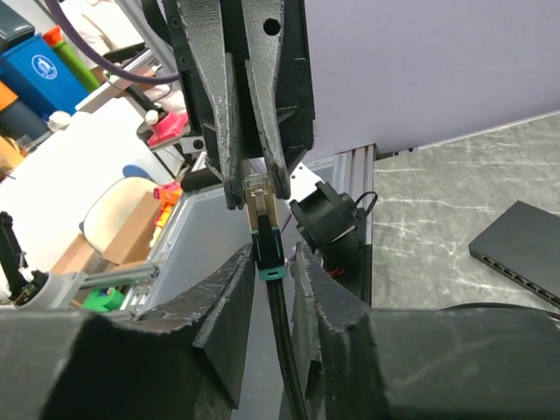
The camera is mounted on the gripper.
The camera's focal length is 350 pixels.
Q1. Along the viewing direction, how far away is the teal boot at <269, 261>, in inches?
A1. 5.3 inches.

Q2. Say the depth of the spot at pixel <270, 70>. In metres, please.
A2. 0.141 metres.

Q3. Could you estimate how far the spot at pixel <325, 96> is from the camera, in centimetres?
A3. 70.1 centimetres.

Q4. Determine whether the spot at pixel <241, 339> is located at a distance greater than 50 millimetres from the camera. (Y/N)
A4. Y.

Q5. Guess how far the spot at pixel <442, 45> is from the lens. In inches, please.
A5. 23.3 inches.

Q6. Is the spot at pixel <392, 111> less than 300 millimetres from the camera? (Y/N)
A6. N.

